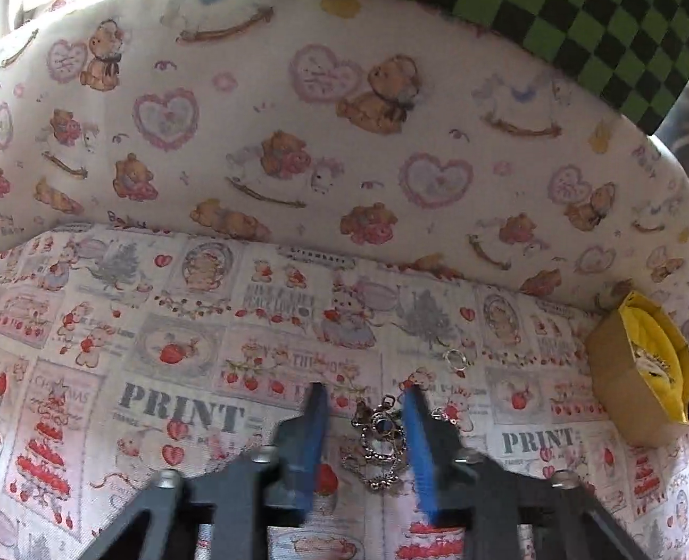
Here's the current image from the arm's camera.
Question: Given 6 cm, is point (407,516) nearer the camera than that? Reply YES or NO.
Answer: NO.

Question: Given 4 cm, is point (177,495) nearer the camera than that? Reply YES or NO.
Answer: NO.

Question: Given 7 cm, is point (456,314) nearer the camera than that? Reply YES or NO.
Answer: NO.

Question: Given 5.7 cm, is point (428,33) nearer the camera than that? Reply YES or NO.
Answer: NO.

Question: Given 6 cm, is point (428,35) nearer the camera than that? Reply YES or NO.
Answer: NO.

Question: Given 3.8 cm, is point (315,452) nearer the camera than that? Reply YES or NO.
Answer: NO.

